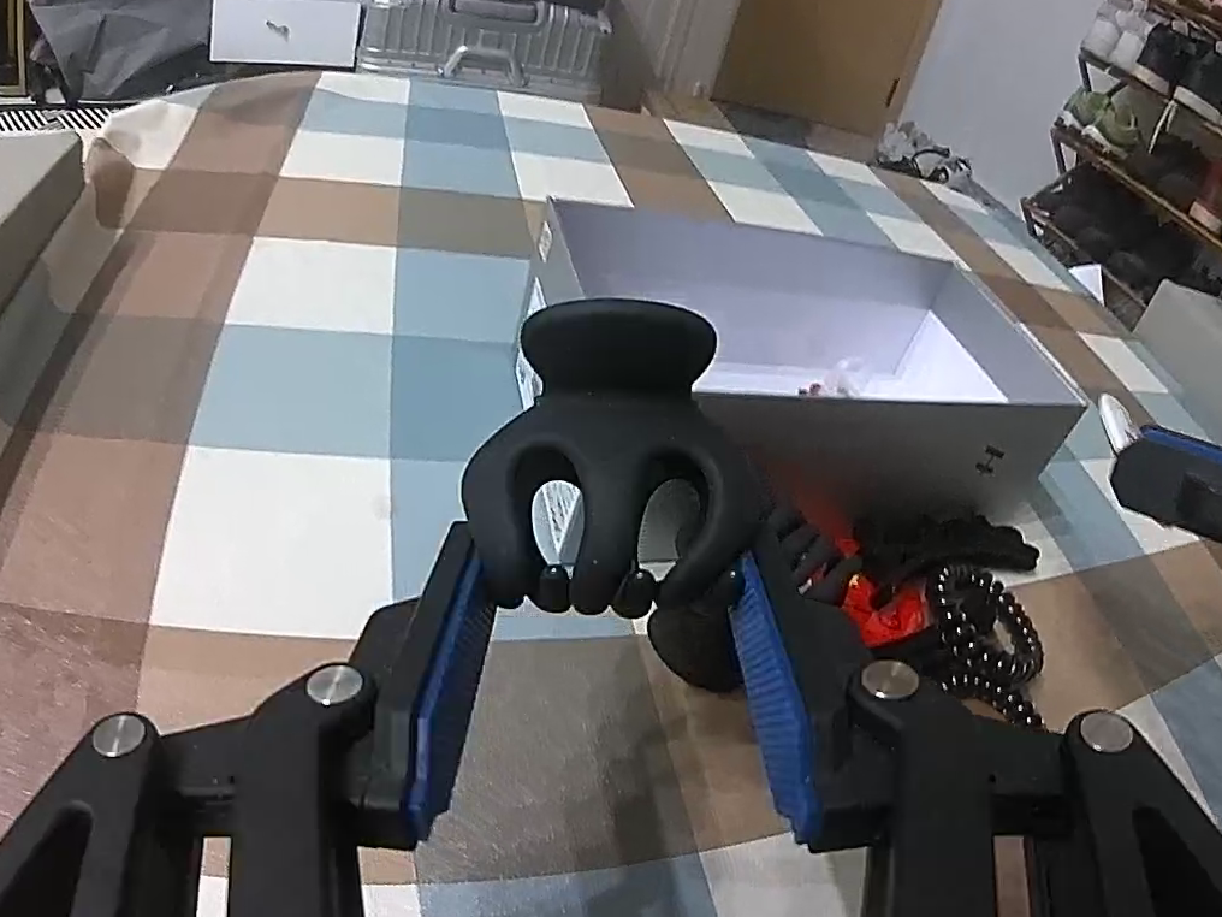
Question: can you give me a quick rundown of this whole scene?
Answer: a gripper with blue pads is holding a black claw-style hair clip over a table with a brown, blue and white checked cloth. an open white-ish box sits behind it, with a pile of dark accessories, dark beads and something bright red nearby. in the background there's a silver case, a brown door and a rack full of shoes.

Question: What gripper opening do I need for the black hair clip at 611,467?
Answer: 4.4 cm

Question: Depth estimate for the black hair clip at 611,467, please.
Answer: 11.4 cm

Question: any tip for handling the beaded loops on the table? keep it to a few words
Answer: lift gently, don't snag the beads

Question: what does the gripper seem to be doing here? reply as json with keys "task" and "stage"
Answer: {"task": "picking up small accessories, maybe to put them in the open box", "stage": "holding an item above the table"}

